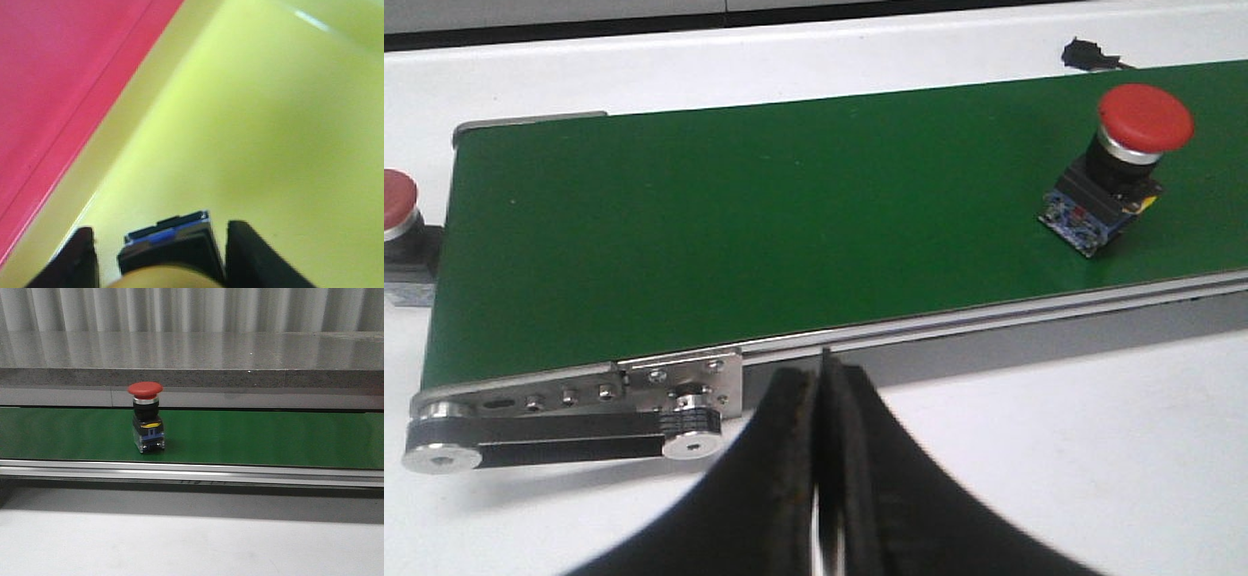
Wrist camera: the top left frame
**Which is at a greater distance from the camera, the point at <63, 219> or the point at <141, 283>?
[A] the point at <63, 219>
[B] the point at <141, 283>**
[A]

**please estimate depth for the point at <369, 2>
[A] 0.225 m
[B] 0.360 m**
[A]

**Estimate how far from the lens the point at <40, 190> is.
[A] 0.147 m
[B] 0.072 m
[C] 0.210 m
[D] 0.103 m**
[C]

